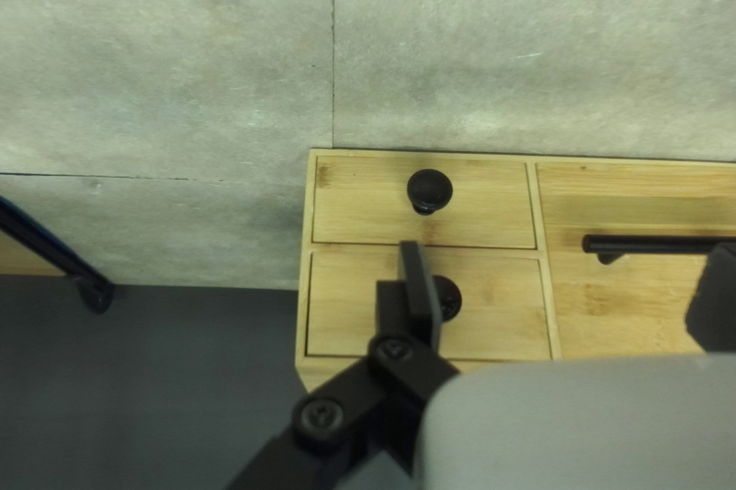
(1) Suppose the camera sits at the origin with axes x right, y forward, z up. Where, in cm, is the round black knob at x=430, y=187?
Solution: (5.2, 32.5, 3.7)
